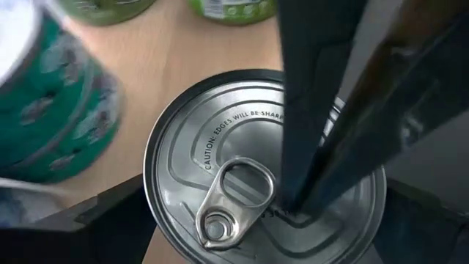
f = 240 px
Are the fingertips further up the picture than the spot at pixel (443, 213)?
Yes.
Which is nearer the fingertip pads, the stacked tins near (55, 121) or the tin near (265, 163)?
The tin.
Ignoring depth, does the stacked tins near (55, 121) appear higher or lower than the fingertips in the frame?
Higher.
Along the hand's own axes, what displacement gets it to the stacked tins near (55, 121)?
Left 0.097 m, then up 0.023 m, then forward 0.010 m.
